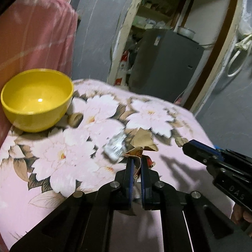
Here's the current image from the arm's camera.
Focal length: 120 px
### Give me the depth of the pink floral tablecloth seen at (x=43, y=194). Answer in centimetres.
About 9.7 centimetres.

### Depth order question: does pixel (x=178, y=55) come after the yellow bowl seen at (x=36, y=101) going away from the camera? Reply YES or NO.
YES

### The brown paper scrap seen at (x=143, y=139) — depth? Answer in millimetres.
I'd estimate 144 millimetres.

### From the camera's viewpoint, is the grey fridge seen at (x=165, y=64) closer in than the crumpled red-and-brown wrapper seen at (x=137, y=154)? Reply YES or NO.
NO

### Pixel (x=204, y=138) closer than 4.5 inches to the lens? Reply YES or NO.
NO

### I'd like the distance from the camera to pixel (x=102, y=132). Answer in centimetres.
The camera is 20.2 centimetres from pixel (x=102, y=132).

